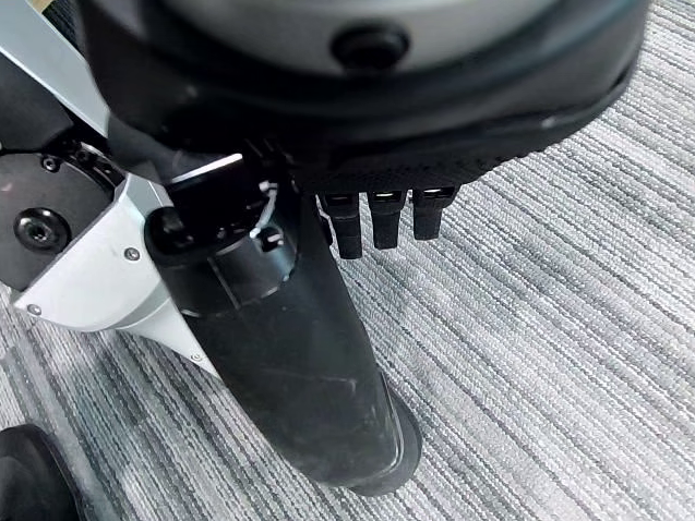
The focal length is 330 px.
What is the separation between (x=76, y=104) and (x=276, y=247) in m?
0.10

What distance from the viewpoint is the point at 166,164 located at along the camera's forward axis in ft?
0.20

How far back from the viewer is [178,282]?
0.06 meters

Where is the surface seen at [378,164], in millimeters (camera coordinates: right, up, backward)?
(6, 18, -62)

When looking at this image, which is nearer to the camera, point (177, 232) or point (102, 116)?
point (177, 232)

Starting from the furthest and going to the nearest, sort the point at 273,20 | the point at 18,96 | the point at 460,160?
the point at 18,96
the point at 460,160
the point at 273,20

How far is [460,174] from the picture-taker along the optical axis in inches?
2.75

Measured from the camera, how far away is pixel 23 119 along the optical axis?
0.11 m

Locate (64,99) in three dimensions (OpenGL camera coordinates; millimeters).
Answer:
(-90, 51, -106)

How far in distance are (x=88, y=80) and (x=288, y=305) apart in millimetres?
113

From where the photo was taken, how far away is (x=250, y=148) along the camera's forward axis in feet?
0.19

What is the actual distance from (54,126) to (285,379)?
117mm

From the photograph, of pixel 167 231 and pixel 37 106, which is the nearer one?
pixel 167 231

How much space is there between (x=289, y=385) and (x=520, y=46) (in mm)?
76

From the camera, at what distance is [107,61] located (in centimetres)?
4.5

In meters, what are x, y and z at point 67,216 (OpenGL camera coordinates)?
(-0.103, 0.016, -0.122)

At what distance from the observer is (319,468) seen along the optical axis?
10.5 centimetres

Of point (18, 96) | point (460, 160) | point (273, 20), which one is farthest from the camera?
point (18, 96)

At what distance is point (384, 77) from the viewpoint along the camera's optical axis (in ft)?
0.15

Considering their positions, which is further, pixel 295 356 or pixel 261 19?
pixel 295 356

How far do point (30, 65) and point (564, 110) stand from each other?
14.5 cm

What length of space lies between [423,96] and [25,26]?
0.14 meters

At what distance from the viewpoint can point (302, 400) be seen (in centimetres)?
8.2
